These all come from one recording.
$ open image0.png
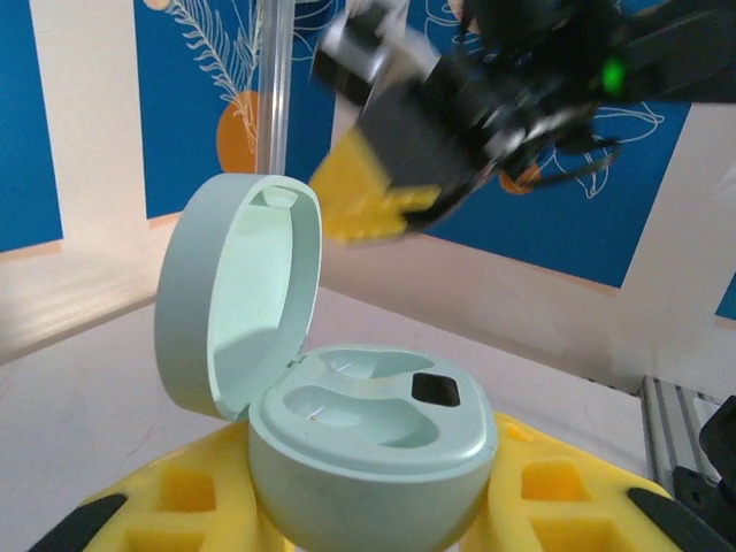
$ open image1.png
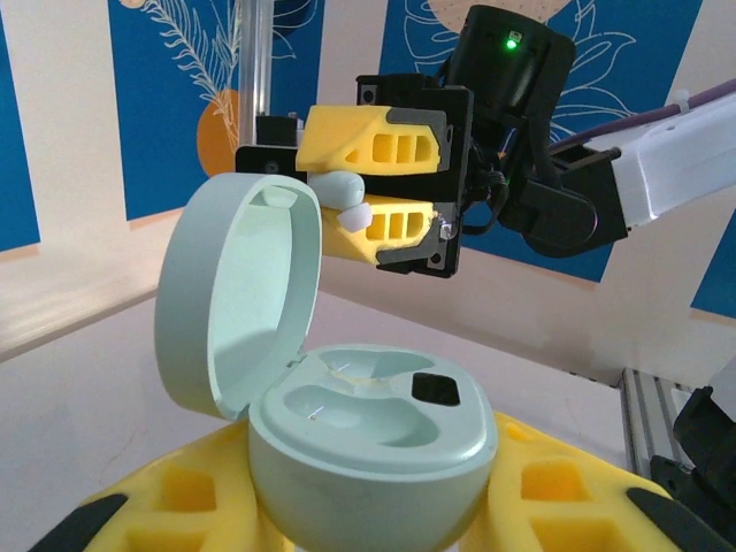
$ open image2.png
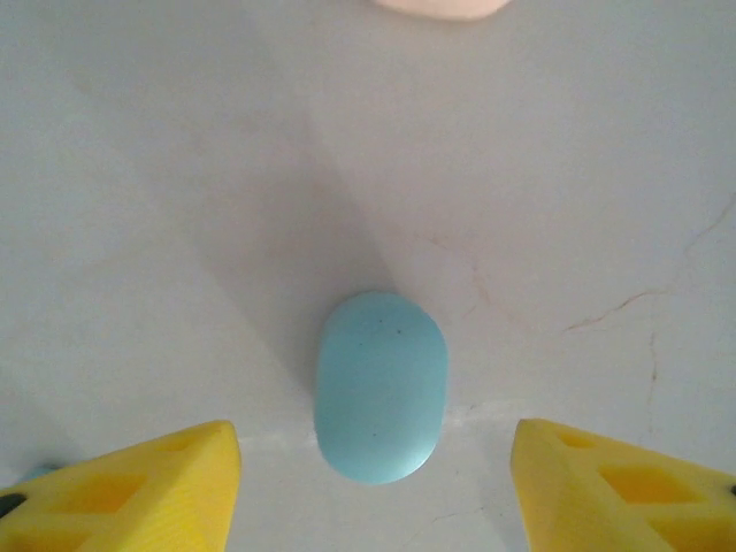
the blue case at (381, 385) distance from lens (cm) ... 13
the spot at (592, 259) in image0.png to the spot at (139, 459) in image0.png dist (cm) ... 65
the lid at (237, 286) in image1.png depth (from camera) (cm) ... 11
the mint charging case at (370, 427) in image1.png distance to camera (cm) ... 8
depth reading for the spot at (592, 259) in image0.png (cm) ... 69
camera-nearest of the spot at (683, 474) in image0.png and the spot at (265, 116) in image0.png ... spot at (683, 474) in image0.png
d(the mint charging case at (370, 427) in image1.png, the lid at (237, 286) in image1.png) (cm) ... 5
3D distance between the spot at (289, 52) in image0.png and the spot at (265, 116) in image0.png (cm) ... 12
